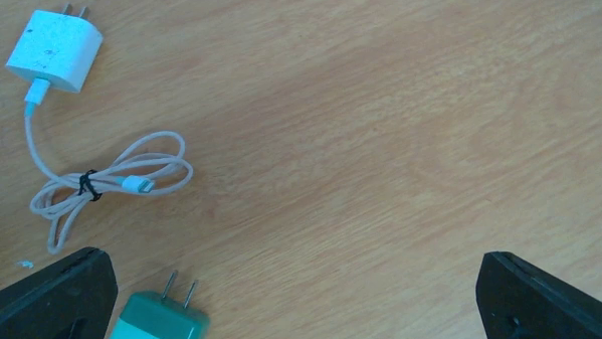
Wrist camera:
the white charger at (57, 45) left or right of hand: Left
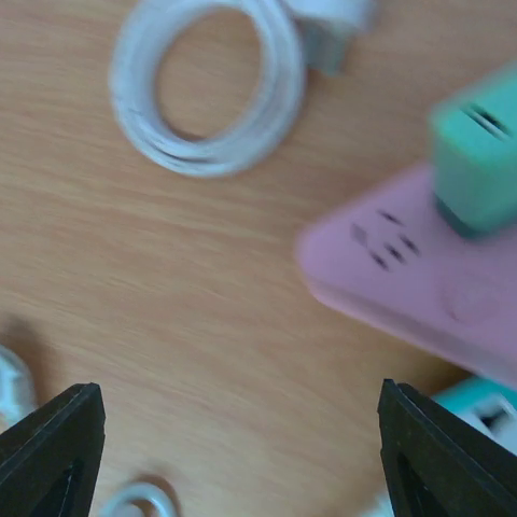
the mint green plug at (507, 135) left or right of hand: Right
